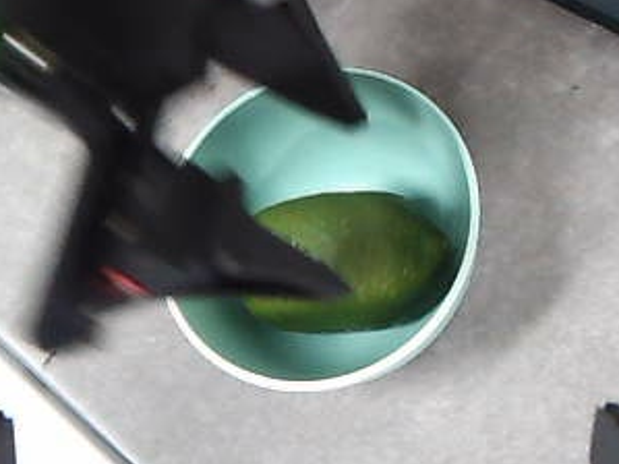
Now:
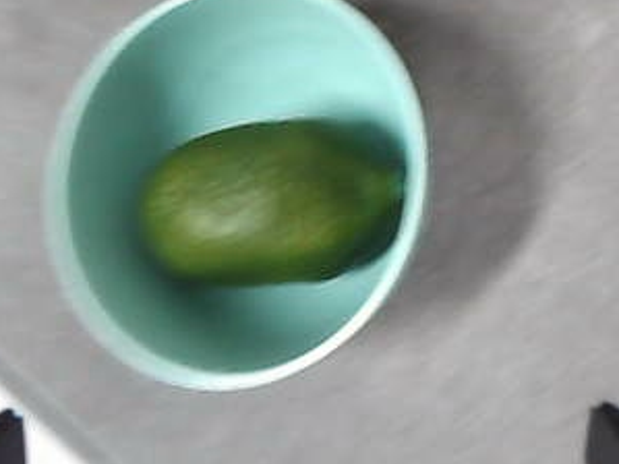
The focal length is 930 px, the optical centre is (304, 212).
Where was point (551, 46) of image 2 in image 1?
[577, 147]
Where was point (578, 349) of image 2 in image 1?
[600, 393]
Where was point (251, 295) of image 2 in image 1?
[314, 339]
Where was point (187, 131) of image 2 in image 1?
[266, 199]
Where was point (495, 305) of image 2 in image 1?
[528, 356]
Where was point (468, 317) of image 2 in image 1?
[504, 366]
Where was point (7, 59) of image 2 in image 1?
hidden
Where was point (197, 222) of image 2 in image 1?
hidden
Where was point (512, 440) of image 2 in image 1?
out of view
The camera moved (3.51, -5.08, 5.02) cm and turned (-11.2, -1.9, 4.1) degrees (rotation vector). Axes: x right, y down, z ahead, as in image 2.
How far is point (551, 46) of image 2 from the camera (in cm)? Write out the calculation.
In image 1: (577, 147)
Lens distortion: small
Corrected for the turn = (577, 147) rotated by (11.2, 1.9, -4.1) degrees = (609, -64)
Parallax in y = -64 - 46 = -110 px
Pixels from centre = -64 - 212 = -276 px
Depth = (focal length * move down - pixels from centre * move ahead) / parallax = (930 * (-5.08) - (-276) * 5.02) / (-110) = (-4724.4 - (-1385.52)) / (-110) = -3338.88 / (-110) = 30.4 cm
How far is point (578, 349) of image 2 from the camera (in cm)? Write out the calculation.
In image 1: (600, 393)
Lens distortion: small
Corrected for the turn = (600, 393) rotated by (11.2, 1.9, -4.1) degrees = (635, 188)
Parallax in y = 188 - 349 = -161 px
Pixels from centre = 188 - 212 = -24 px
Depth = (focal length * move down - pixels from centre * move ahead) / parallax = (930 * (-5.08) - (-24) * 5.02) / (-161) = (-4724.4 - (-120.48)) / (-161) = -4603.92 / (-161) = 28.6 cm
